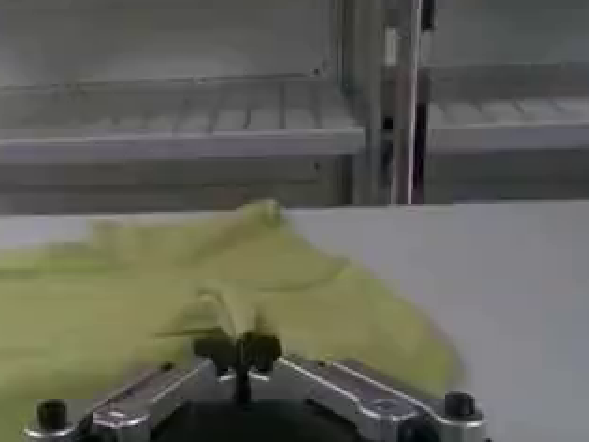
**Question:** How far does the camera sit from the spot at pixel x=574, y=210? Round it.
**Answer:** 51 centimetres

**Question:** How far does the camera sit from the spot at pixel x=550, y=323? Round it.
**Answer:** 37 centimetres

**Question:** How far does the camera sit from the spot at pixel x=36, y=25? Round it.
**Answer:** 124 centimetres

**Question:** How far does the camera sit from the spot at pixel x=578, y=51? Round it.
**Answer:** 132 centimetres

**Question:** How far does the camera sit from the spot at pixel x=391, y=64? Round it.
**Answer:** 82 centimetres

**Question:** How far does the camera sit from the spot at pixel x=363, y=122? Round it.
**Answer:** 100 centimetres

